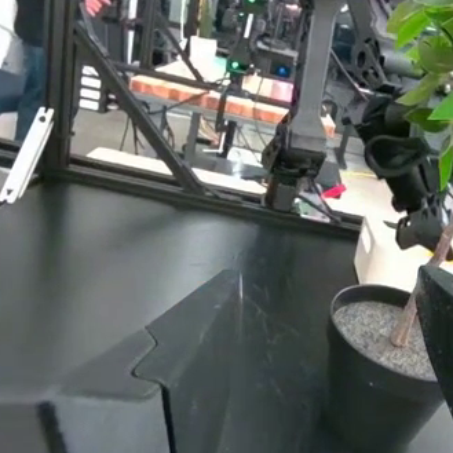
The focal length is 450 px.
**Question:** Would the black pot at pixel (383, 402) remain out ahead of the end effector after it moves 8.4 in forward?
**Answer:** No

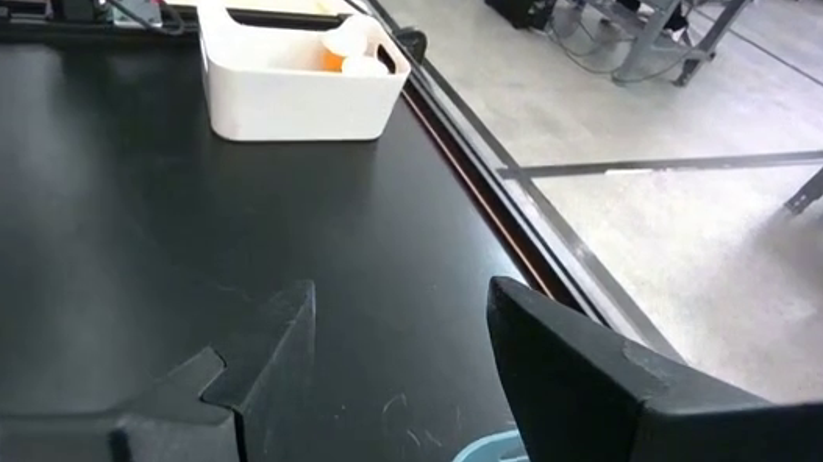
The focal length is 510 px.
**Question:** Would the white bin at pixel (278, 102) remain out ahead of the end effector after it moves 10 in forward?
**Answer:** Yes

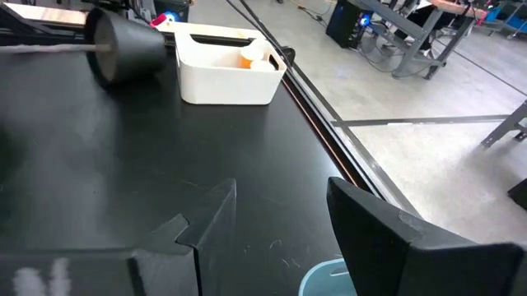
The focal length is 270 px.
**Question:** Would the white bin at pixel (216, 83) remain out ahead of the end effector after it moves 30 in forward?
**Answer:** No

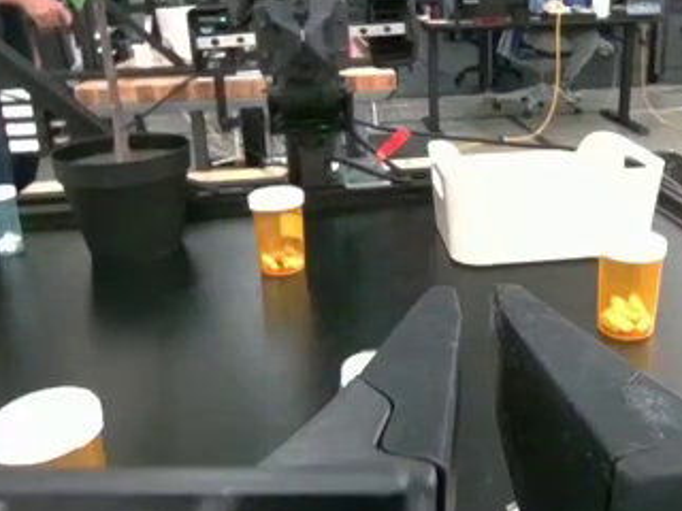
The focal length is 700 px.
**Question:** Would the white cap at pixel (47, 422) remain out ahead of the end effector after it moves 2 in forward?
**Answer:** Yes

